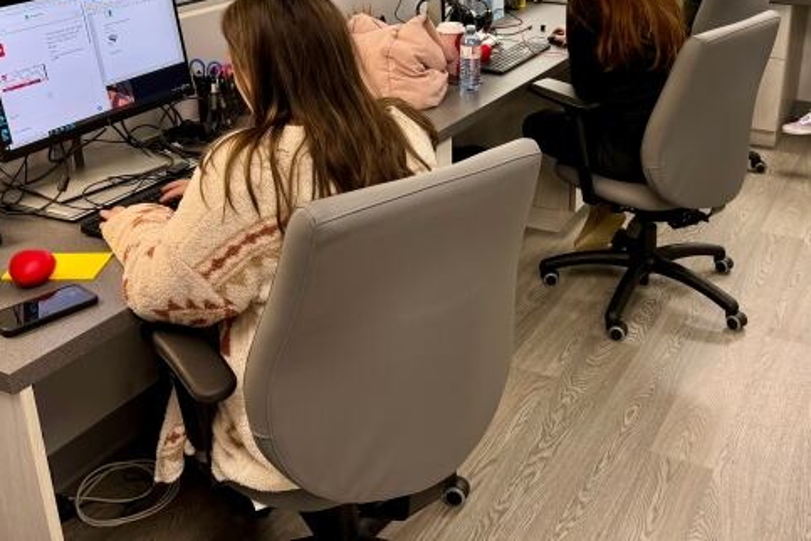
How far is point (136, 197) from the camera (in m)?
1.909
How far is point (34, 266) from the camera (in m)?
1.565
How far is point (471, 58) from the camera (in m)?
2.712
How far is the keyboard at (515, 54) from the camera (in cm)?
307.8
